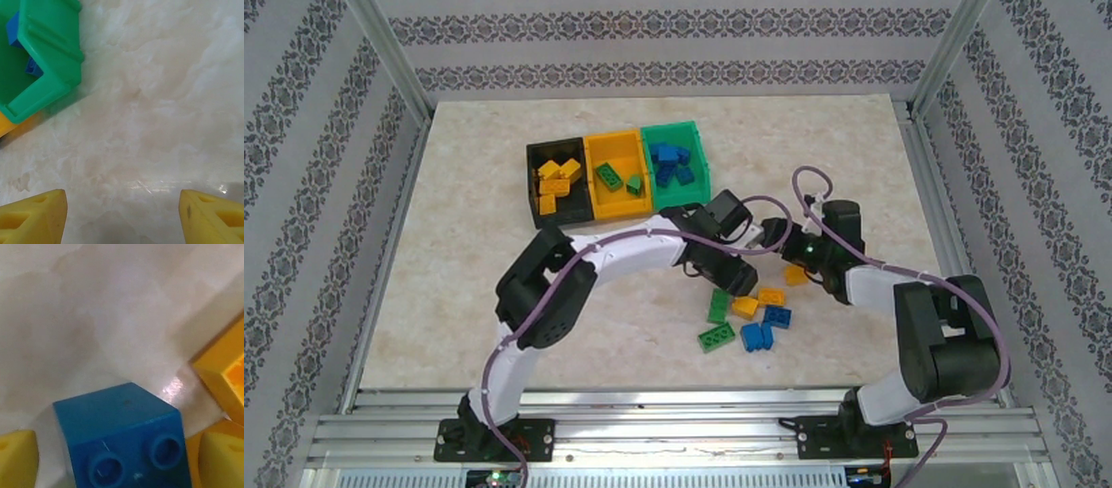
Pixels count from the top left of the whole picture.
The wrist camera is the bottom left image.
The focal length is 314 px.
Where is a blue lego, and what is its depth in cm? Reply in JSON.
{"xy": [125, 456], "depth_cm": 7.8}
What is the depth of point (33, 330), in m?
0.110
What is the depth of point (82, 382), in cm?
11.6
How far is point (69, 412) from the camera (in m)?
0.099
